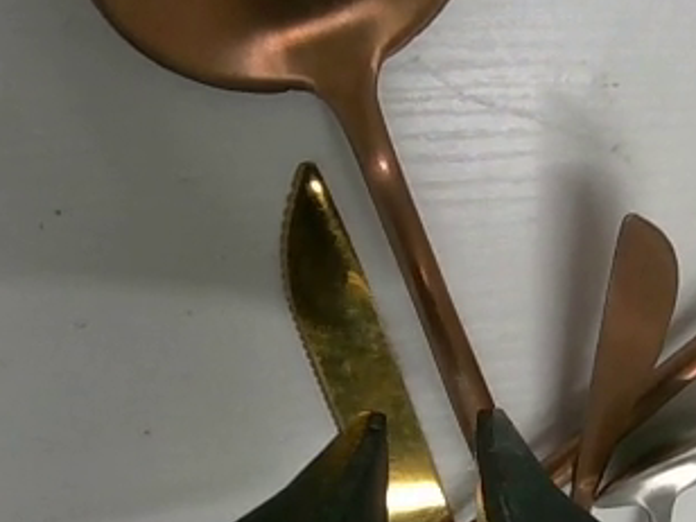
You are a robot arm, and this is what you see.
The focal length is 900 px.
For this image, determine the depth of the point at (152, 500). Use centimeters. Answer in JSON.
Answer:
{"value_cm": 18.8}
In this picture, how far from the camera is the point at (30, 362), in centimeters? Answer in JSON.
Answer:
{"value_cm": 16.1}
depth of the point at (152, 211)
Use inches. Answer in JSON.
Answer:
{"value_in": 5.8}
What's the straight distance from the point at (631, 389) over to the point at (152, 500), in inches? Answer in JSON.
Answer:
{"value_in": 3.9}
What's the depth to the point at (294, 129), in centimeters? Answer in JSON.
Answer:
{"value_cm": 14.1}
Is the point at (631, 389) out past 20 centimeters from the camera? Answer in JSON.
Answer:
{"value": false}
